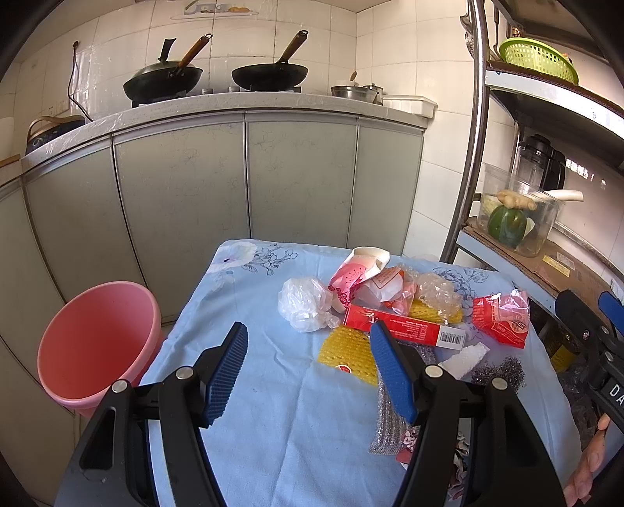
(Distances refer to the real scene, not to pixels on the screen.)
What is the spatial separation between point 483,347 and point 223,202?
2.366 ft

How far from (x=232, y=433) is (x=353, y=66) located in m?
1.679

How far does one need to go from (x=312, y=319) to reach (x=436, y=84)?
43.52 inches

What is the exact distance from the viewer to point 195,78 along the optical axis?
2.044 ft

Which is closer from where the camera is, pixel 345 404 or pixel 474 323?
pixel 345 404

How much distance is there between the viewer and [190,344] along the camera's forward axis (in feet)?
0.766

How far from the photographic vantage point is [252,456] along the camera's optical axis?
14.6cm

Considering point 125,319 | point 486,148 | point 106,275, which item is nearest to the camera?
point 125,319

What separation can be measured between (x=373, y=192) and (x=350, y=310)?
2.607 feet

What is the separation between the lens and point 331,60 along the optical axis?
1.021 m

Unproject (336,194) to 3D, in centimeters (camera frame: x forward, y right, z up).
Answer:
(85.9, 9.7, 25.9)

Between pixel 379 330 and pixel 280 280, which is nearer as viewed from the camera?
pixel 379 330

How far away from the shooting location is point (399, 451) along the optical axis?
0.475 ft

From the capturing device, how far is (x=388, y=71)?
2.976 feet

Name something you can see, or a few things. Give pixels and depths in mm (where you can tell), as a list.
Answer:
- red box (401, 325): 234 mm
- red packet (500, 316): 253 mm
- crumpled white bag (304, 304): 246 mm
- light blue cloth (272, 409): 187 mm
- pink bucket (97, 343)
- pink paper cup (351, 273): 271 mm

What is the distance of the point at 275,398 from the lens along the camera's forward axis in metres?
0.196

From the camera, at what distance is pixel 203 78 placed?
823 millimetres

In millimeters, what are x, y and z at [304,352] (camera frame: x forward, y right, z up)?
(244, -6, -93)
